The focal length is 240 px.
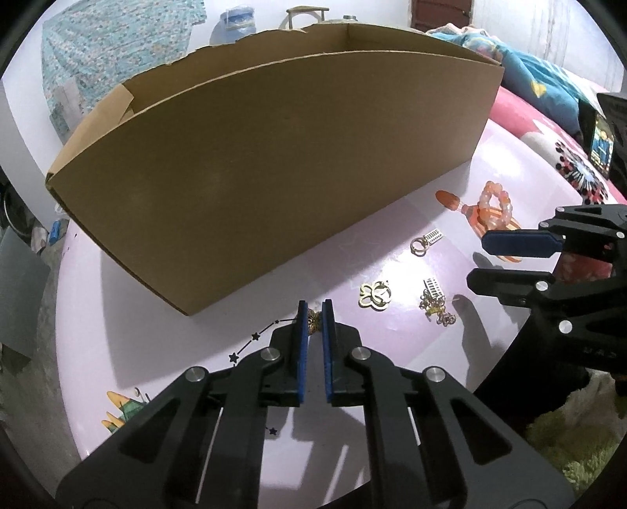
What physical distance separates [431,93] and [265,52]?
0.711 ft

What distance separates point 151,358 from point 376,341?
0.449 feet

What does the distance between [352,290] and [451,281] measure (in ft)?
0.216

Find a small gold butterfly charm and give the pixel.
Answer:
(313, 319)

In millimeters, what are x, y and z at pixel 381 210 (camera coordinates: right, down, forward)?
(49, -29, 170)

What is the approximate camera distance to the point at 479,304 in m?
0.126

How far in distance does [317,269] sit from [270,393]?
0.089m

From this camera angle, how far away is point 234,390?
0.060 metres

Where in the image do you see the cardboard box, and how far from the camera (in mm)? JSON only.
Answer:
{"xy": [274, 176], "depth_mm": 91}

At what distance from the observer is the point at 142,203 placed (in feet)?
0.211

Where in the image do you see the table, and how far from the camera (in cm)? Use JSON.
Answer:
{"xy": [164, 352], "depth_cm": 11.6}

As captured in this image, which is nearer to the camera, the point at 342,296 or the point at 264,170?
the point at 264,170

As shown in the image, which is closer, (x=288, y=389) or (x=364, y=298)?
(x=288, y=389)

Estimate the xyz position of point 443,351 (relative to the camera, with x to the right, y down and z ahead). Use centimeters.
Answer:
(7.2, 5.8, 11.3)

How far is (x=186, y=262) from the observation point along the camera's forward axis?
97 millimetres

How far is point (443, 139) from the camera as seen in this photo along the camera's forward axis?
0.471 ft

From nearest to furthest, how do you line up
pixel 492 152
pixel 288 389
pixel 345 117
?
pixel 288 389 → pixel 345 117 → pixel 492 152

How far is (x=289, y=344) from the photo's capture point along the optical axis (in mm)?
87

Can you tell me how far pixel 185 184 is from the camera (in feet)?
0.232

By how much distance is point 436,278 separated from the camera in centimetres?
13.8
